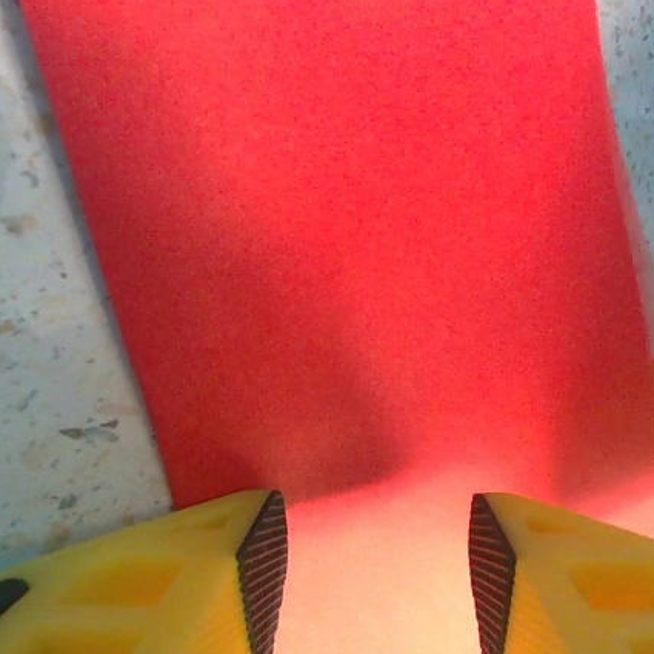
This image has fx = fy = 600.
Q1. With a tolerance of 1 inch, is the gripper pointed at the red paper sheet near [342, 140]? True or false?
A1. False

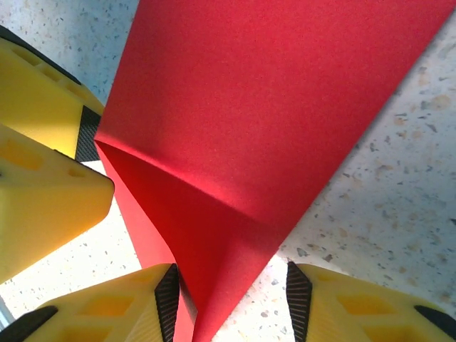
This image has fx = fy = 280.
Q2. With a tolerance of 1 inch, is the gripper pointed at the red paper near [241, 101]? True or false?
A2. False

